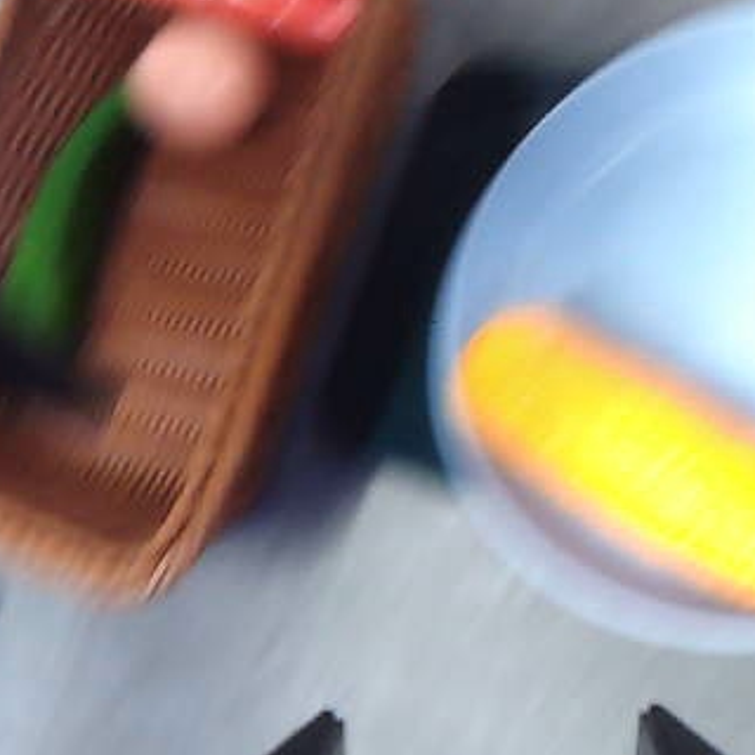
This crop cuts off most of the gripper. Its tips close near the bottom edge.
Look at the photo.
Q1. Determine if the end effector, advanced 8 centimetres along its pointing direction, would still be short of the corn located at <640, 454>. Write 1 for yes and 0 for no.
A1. 1

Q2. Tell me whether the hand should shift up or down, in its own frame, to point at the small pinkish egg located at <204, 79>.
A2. up

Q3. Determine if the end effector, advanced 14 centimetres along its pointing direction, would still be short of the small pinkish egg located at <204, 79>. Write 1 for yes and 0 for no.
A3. 1

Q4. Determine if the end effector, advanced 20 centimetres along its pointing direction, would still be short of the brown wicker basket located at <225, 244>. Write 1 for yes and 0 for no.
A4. 1

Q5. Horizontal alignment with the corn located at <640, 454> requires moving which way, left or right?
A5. right

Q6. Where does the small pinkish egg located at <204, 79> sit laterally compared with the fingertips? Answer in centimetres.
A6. left by 10.8

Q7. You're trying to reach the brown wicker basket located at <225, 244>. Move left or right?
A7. left

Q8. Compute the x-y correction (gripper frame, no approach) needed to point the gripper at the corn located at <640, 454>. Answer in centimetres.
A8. right by 4.2, down by 2.8

